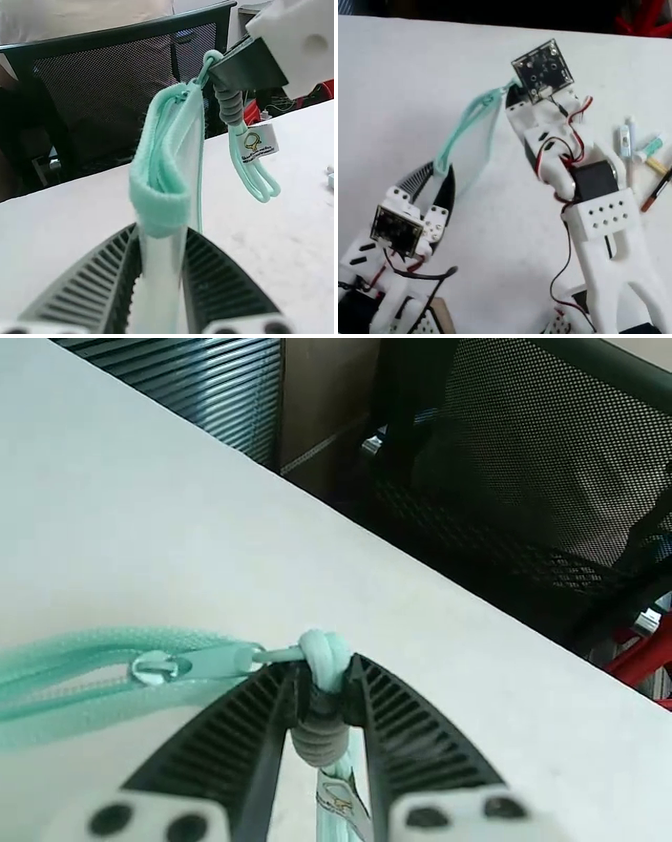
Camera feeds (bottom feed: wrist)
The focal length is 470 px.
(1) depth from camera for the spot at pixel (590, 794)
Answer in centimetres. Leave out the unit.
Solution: 35.4
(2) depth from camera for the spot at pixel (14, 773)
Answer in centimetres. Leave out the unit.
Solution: 27.3
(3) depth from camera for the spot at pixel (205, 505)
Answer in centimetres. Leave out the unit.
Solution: 44.7
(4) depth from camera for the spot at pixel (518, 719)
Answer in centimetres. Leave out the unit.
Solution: 37.9
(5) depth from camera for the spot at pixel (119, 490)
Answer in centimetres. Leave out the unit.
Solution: 43.2
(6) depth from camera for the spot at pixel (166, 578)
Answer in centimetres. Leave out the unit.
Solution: 38.5
